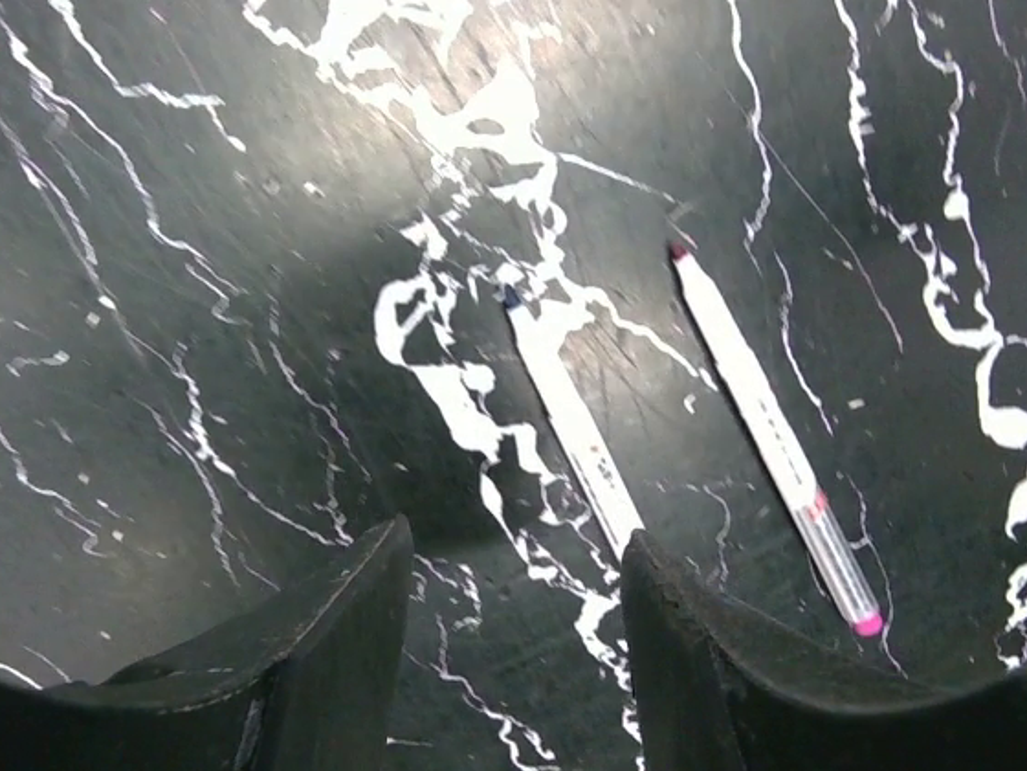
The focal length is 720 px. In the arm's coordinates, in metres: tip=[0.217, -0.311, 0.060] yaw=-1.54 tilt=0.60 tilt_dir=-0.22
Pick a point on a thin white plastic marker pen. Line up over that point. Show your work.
Thin white plastic marker pen: at (739, 368)
Where the gripper would land: (486, 467)
Gap right in the image ≈ 0.065 m
Gap up in the image ≈ 0.027 m
Image right, in the arm's axes = (cos(yaw), sin(yaw)) = (cos(-1.54), sin(-1.54)) = (0.031, -1.000)
Image up, in the arm's axes = (-sin(yaw), cos(yaw)) = (1.000, 0.031)
Move = gap right × image right + gap up × image up = 0.065 × (0.031, -1.000) + 0.027 × (1.000, 0.031) = (0.029, -0.064) m
Target = tip + move = (0.217, -0.311) + (0.029, -0.064) = (0.246, -0.375) m
Length of the move = √(0.029² + (-0.064)²) = 0.070 m
Lined up before moving (within 0.02 m)? 0.070 ≥ 0.02, so no
